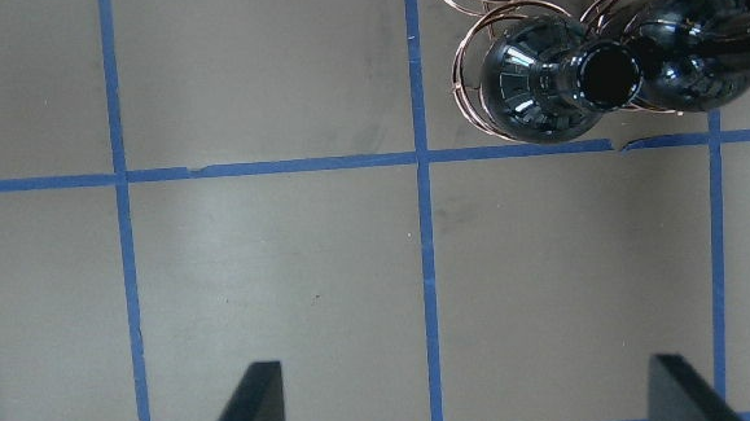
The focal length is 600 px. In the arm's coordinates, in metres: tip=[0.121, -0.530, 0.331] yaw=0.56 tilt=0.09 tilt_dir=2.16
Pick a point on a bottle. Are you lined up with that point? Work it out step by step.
Bottle: pixel (545, 61)
Going straight down, the gripper lands at: (435, 218)
Error right in the image ~ 0.052 m
Error up in the image ~ 0.101 m
Image right, in the arm's axes = (cos(yaw), sin(yaw)) = (cos(0.56), sin(0.56)) = (0.847, 0.531)
Image up, in the arm's axes = (-sin(yaw), cos(yaw)) = (-0.531, 0.847)
Move = error right * image right + error up * image up = 0.052 * (0.847, 0.531) + 0.101 * (-0.531, 0.847) = (-0.010, 0.113) m
New position = tip + move = (0.121, -0.530) + (-0.010, 0.113) = (0.111, -0.417) m
Length of the move = sqrt((-0.010)**2 + 0.113**2) = 0.113 m
Lined up (within 0.02 m)? 0.113 >= 0.02, so no
